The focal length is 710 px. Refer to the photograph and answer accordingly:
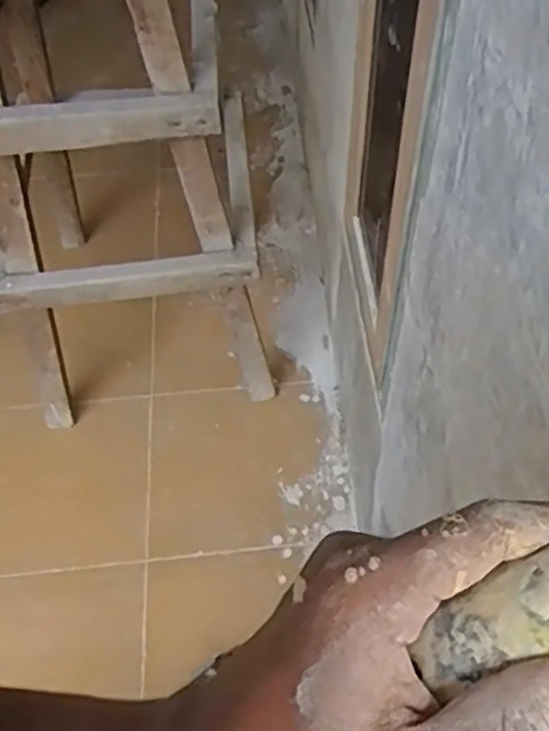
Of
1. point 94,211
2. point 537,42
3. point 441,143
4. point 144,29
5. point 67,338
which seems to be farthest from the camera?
point 94,211

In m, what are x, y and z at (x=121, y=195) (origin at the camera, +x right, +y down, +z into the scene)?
(-0.430, -0.489, 2.047)

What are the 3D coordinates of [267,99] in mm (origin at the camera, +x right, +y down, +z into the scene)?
(-19, -836, 2190)

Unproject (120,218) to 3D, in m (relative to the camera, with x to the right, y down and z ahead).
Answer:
(-0.405, -0.397, 1.920)

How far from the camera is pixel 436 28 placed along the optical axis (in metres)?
0.625

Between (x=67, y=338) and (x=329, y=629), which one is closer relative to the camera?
(x=329, y=629)

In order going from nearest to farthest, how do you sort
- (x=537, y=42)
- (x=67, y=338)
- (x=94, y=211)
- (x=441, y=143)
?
(x=537, y=42)
(x=441, y=143)
(x=67, y=338)
(x=94, y=211)

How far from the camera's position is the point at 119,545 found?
4.823ft

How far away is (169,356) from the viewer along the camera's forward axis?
1.755m

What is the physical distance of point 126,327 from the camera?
4.826 feet

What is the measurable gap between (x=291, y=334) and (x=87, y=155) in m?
0.698

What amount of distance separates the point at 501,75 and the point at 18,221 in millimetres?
886

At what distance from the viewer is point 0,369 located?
1594mm

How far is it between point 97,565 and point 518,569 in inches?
54.01

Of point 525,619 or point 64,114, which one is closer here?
point 525,619

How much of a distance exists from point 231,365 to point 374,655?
1592 mm

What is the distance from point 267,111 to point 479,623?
84.49 inches

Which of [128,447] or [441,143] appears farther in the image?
[128,447]

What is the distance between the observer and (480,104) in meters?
0.524

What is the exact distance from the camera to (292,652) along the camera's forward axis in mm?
190

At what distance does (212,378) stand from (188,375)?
0.058 metres

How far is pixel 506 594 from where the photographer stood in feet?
0.630

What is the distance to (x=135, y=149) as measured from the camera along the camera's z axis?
6.275 feet
